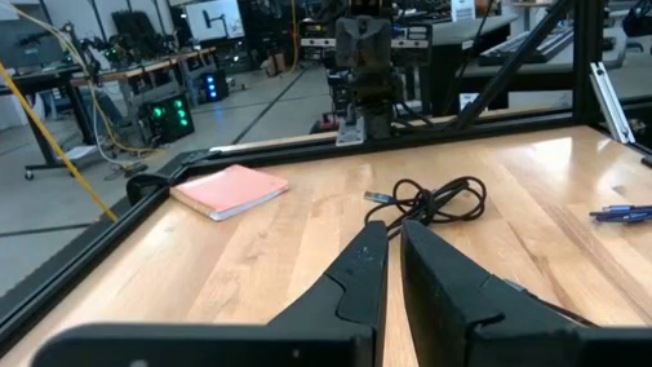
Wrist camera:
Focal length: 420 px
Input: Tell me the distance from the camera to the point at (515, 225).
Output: Around 44.7 cm.
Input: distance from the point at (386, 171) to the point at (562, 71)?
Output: Around 52.1 cm.
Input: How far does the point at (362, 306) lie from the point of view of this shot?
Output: Around 6.4 cm.
